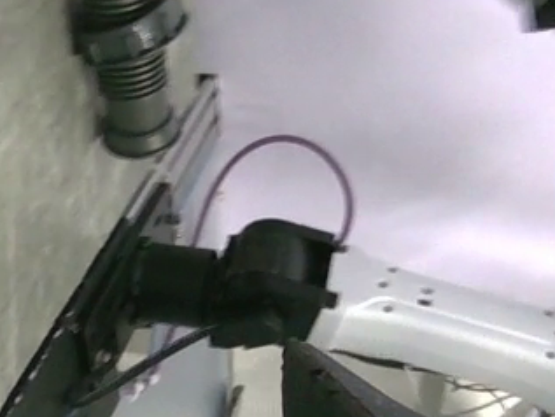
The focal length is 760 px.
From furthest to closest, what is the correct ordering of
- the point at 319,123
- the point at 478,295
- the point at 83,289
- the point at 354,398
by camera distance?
the point at 319,123 → the point at 478,295 → the point at 83,289 → the point at 354,398

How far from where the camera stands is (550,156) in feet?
2.56

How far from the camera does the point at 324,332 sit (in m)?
0.52

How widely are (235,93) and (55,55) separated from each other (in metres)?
0.39

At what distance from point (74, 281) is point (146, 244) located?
0.335 feet

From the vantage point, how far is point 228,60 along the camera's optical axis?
0.79 m

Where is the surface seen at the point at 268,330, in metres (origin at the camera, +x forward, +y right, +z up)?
(0.521, -0.007, -0.083)

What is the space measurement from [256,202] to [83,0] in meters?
0.47

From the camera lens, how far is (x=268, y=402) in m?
1.24

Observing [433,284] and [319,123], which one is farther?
[319,123]

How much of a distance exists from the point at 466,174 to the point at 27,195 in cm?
51.5

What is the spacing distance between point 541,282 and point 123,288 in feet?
1.62

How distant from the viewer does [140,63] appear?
0.46 m

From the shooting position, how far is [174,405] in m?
0.76

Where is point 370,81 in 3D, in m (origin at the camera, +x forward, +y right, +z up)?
(0.774, 0.085, 0.122)

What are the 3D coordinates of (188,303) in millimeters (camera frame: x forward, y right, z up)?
(549, -66, -70)

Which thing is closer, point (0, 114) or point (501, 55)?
point (0, 114)

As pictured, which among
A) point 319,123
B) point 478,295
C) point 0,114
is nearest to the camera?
point 0,114

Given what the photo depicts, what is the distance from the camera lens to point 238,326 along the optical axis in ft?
1.73

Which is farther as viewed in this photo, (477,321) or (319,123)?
(319,123)

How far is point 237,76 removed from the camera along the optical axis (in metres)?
0.80

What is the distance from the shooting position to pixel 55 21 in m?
0.42

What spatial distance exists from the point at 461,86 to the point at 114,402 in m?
0.44
